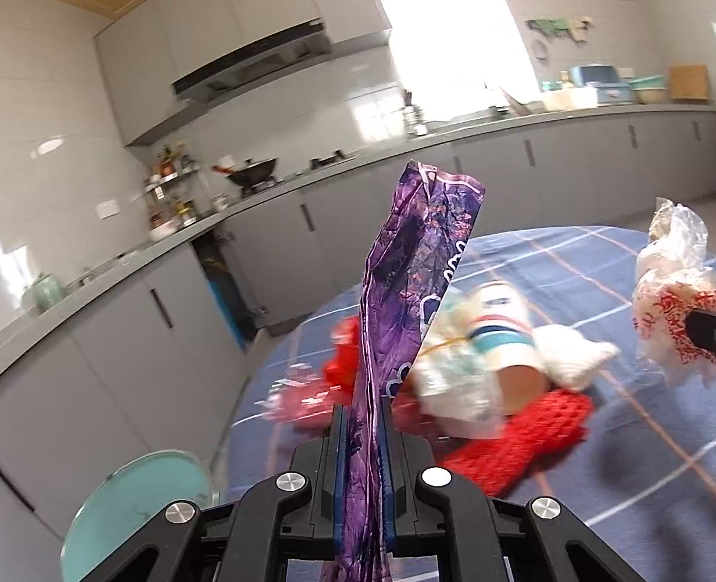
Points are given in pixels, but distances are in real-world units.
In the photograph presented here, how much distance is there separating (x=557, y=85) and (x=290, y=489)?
289.6 cm

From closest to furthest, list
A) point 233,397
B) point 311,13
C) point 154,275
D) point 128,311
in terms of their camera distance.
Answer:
point 128,311
point 154,275
point 233,397
point 311,13

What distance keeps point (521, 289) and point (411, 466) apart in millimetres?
361

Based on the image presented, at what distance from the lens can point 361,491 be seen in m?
0.082

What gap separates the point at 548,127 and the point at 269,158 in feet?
5.689

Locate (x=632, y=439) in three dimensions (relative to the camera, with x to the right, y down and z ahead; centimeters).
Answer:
(17.4, 8.8, 16.3)

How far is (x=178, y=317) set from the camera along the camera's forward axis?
1.180 metres

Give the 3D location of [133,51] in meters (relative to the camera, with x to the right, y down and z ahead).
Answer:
(-1.450, -1.618, 1.619)

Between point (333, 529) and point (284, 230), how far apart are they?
6.121 feet

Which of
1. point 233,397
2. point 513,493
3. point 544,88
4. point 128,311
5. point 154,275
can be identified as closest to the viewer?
point 513,493

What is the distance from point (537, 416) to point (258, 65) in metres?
2.366

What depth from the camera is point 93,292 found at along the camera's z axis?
2.518 ft

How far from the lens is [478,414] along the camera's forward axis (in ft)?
0.565

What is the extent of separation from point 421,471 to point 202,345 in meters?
1.372

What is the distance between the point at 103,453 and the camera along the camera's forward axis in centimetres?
63.8

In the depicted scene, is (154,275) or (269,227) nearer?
(154,275)

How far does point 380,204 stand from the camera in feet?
5.977

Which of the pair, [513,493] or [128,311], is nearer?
[513,493]

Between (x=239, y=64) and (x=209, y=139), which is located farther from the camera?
(x=209, y=139)

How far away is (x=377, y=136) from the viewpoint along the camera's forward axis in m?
2.220

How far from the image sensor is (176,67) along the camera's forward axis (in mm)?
1697

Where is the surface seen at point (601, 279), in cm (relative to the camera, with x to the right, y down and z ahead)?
(28.0, -1.9, 34.5)

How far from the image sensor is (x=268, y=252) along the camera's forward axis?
1889mm
